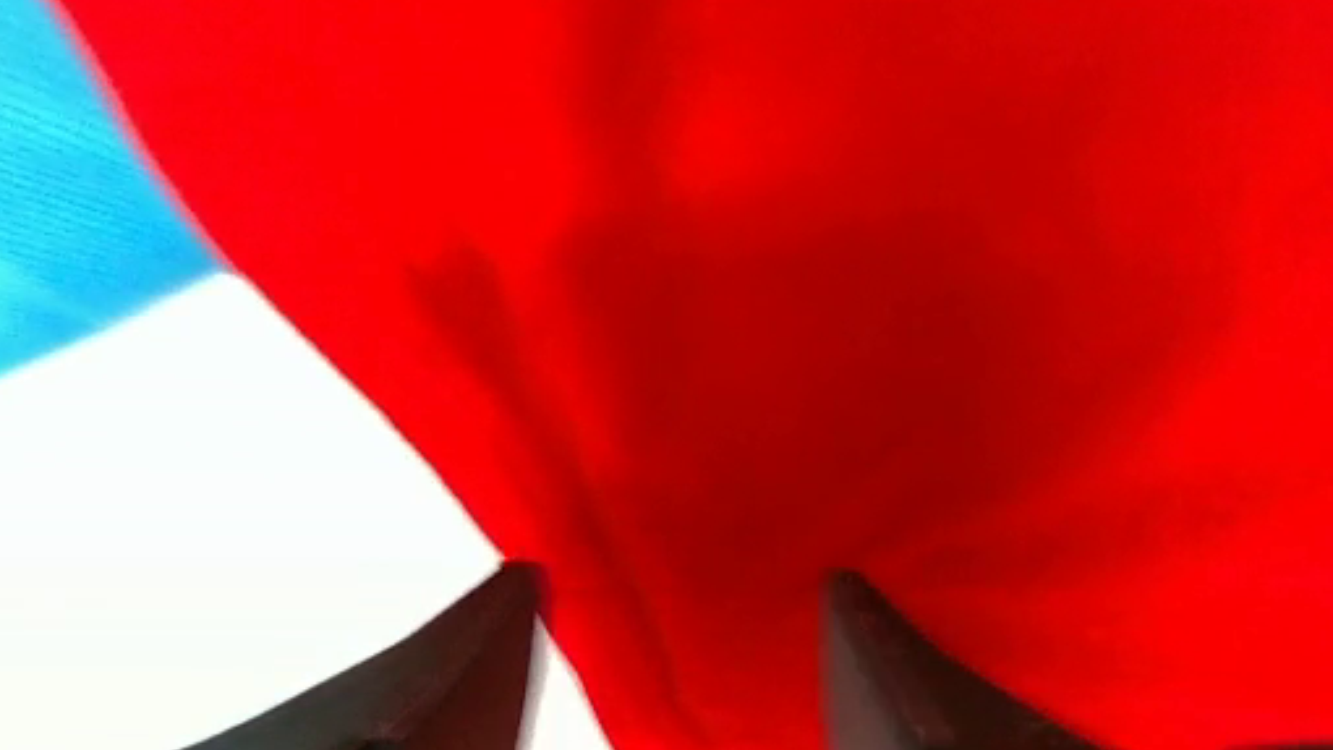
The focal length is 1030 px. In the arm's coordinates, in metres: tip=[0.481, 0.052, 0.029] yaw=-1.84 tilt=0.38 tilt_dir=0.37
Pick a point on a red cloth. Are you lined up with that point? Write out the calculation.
Red cloth: pixel (1044, 233)
Spot straight below the gripper: (702, 530)
Gap right in the picture ≈ 0.044 m
Gap up in the picture ≈ 0.052 m
Picture right, in the arm's axes = (cos(yaw), sin(yaw)) = (cos(-1.84), sin(-1.84)) = (-0.266, -0.964)
Picture up, in the arm's axes = (-sin(yaw), cos(yaw)) = (0.964, -0.266)
Move = gap right · picture right + gap up · picture up = 0.044 · (-0.266, -0.964) + 0.052 · (0.964, -0.266) = (0.038, -0.056) m
New position = tip + move = (0.481, 0.052) + (0.038, -0.056) = (0.519, -0.004) m
Distance to move = √(0.038² + (-0.056)²) = 0.068 m
Lined up (within 0.02 m)? 0.068 ≥ 0.02, so no
